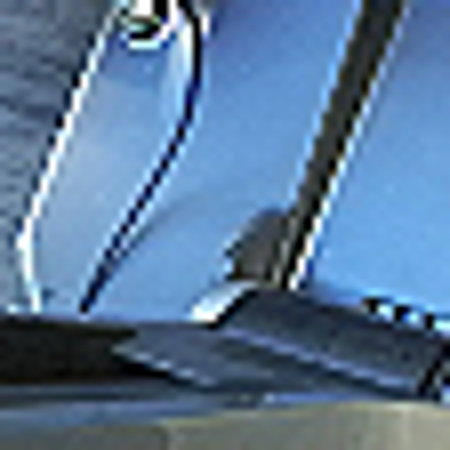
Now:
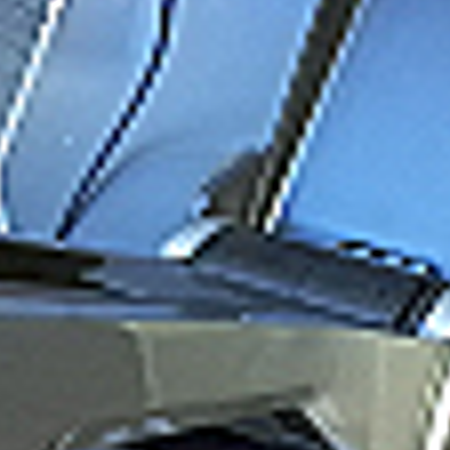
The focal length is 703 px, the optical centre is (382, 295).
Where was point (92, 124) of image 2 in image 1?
[124, 180]
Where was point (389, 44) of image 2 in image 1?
[410, 105]
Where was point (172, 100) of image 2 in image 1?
[200, 162]
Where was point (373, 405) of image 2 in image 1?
out of view
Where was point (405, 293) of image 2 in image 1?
[429, 356]
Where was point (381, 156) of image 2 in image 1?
[403, 215]
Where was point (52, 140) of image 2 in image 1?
[83, 199]
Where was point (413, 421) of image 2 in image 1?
out of view
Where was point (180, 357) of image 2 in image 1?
[209, 447]
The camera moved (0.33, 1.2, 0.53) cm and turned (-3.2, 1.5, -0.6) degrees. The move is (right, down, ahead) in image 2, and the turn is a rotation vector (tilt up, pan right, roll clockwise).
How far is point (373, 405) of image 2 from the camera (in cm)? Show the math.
Same point in image 1: out of view, so can't triangulate
Depth ≈ 28.5 cm
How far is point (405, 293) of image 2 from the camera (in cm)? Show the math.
Same point in image 1: (429, 356)
Lens distortion: small
With the camera's turn undone = (429, 356) rotated by (3.2, -1.5, 0.6) degrees = (410, 317)
Disparity in y = 317 - 293 = 24 px
Pixels from centre = 317 - 295 = 22 px
Depth = (focal length × move down - pixels from centre × move ahead) / disparity = (703 × 1.2 - 22 × 0.53) / 24 = (843.6 - 11.66) / 24 = 831.94 / 24 = 34.7 cm
